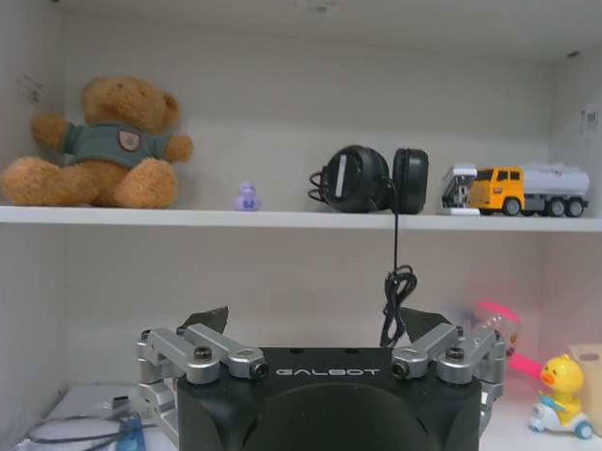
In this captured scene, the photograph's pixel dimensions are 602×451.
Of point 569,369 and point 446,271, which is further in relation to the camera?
point 446,271

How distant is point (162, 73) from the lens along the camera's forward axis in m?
0.661

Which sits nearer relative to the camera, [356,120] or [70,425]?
[70,425]

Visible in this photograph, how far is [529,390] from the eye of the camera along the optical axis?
736mm

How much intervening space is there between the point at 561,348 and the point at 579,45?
1.950 ft

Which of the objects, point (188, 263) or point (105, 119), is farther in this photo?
point (188, 263)

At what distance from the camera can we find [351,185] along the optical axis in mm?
522

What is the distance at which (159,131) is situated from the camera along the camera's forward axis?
0.621 meters

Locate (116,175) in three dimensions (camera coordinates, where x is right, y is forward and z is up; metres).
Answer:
(-0.263, 0.534, 0.071)

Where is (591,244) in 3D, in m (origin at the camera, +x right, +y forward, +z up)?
(0.548, 0.711, -0.036)

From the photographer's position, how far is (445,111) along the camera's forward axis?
761 mm

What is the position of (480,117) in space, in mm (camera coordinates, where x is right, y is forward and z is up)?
(368, 775, 221)

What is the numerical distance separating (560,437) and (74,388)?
2.660 feet

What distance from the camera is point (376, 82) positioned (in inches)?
28.79

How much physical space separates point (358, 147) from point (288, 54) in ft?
0.937

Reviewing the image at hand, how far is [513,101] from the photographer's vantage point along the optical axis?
787 mm

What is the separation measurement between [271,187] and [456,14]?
1.372 feet

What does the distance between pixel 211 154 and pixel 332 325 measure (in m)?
0.400

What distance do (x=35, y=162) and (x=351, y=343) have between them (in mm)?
603

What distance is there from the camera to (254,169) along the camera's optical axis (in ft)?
2.297

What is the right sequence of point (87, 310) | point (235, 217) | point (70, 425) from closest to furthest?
point (235, 217), point (70, 425), point (87, 310)

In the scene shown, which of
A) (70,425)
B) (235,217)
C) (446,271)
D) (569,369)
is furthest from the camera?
(446,271)

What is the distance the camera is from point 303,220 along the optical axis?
18.89 inches
